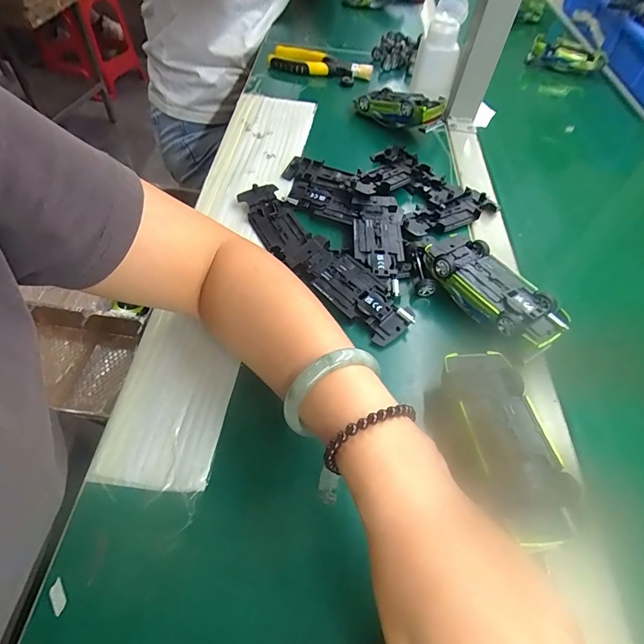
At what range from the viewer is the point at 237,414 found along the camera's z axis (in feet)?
0.974

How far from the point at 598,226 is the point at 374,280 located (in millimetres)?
634

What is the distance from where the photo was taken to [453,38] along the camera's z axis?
0.541 meters

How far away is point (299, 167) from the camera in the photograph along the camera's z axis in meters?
0.477

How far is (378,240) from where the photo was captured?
0.391m

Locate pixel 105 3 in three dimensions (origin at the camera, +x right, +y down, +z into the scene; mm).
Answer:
(-1033, -1517, 1909)

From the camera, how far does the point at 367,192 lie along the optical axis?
43.0cm

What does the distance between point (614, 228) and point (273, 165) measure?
0.654 meters

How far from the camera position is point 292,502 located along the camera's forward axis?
0.268 m

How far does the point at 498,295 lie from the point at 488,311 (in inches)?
0.78

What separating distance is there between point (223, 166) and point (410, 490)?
0.426 meters

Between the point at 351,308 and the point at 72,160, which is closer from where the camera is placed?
the point at 72,160

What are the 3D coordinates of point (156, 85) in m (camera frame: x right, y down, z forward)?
(-0.329, -0.469, 0.794)

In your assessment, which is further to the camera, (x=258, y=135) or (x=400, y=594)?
(x=258, y=135)

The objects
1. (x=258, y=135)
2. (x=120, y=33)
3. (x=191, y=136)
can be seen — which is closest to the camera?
(x=258, y=135)

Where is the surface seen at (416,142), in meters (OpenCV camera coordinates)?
(0.127, -0.242, 0.541)

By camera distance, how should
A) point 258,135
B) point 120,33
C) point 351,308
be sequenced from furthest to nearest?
1. point 120,33
2. point 258,135
3. point 351,308

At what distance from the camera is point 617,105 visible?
67.7 centimetres

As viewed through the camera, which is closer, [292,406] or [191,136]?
[292,406]

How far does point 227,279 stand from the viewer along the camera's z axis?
27.4 cm

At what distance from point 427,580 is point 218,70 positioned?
34.33 inches

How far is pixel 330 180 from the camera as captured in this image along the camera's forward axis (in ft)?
1.539

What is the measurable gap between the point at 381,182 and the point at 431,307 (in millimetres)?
153
